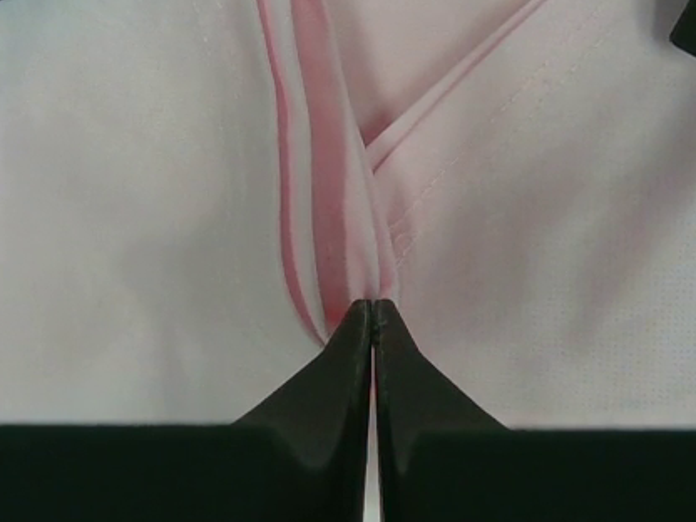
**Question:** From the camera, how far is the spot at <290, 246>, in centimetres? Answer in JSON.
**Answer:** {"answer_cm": 18.0}

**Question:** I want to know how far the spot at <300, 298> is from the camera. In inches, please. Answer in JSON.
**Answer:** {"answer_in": 7.3}

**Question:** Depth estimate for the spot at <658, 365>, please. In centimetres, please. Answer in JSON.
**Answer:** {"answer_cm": 16.6}

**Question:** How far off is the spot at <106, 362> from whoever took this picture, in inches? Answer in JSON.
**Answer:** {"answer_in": 8.3}

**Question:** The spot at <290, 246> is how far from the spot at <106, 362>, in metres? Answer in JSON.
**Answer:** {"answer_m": 0.075}

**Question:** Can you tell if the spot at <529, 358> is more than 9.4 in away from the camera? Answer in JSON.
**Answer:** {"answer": false}

